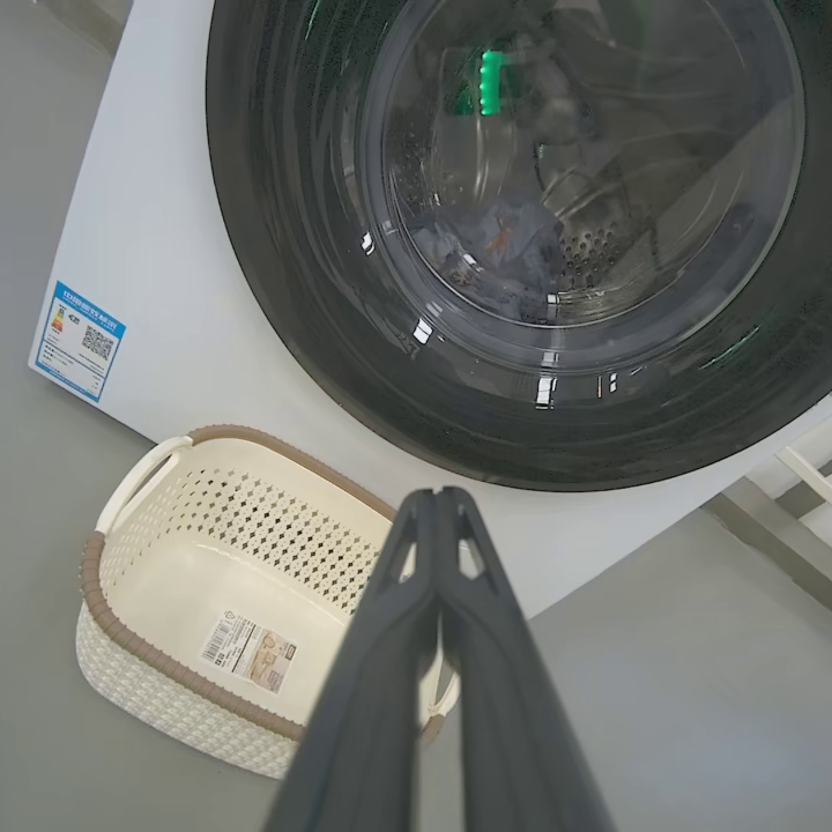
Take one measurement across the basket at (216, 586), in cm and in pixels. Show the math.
Physical span ≈ 23.0 cm
Endpoints: (157, 727), (278, 441)
Span in the image = √((278 - 157)² + (727 - 441)²) = 311 px
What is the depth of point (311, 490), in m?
0.528
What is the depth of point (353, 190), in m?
0.404
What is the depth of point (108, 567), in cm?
40.2
